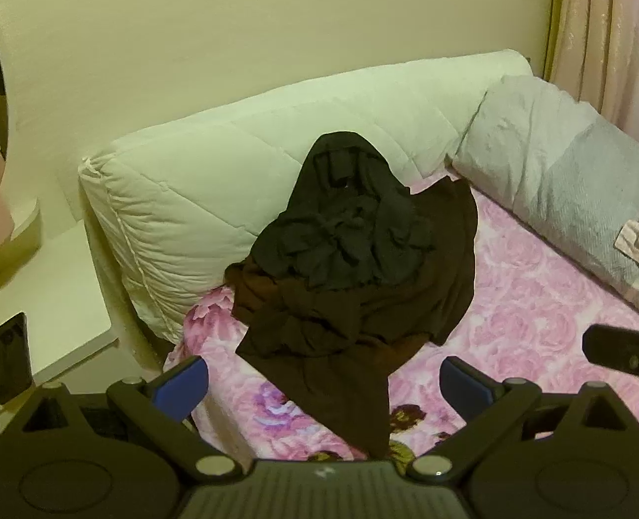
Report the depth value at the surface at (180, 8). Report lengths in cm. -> about 68.4 cm
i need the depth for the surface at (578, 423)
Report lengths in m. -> about 0.059 m
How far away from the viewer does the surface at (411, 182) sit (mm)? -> about 1065 mm
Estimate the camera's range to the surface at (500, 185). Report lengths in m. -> about 0.992 m
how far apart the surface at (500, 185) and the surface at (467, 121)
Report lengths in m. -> about 0.259 m
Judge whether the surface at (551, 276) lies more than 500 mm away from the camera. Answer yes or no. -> yes
